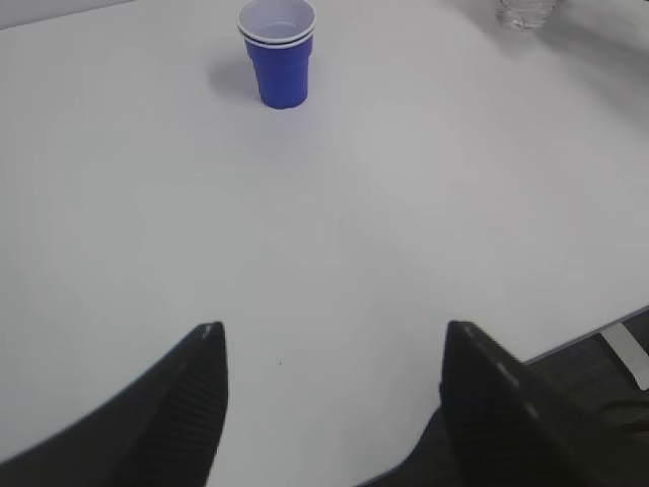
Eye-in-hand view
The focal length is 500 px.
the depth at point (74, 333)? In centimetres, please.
It's 37.1 centimeters away.

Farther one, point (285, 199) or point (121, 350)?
Point (285, 199) sits farther back.

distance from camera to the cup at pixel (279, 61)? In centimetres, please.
I'd estimate 45.2 centimeters.

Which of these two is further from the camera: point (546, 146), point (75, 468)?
Farther: point (546, 146)

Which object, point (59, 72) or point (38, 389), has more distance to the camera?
Point (59, 72), I'd say.

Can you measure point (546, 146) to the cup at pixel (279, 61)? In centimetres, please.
Around 26.4 centimeters.

